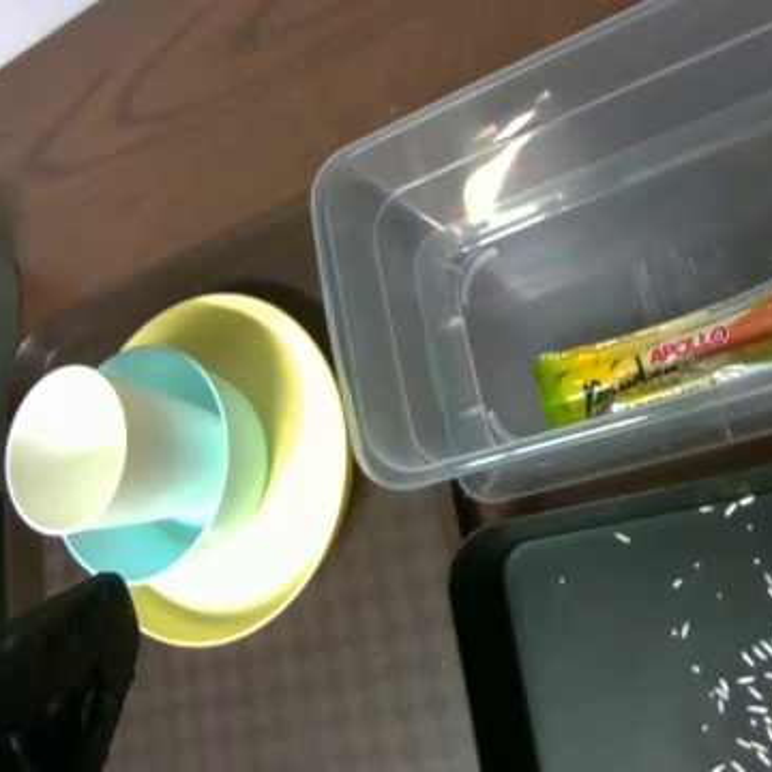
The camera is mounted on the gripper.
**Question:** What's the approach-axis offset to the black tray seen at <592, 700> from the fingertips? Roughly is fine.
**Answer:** Looks like 14cm.

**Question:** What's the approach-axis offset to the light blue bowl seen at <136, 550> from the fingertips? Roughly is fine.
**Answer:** Looks like 22cm.

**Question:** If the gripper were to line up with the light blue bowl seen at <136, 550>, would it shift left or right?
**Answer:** For the light blue bowl seen at <136, 550>, it's left.

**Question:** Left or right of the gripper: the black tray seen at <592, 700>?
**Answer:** Right, no doubt.

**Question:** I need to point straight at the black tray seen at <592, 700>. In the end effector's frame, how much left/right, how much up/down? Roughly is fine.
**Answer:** To center the black tray seen at <592, 700> on the tool axis, the gripper moves 5cm to the right and 17cm down.

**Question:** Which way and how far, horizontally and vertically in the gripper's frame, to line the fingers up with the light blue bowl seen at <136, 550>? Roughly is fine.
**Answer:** Aligning the claw with the light blue bowl seen at <136, 550> in the gripper's own frame takes 17cm to the left and 16cm down.

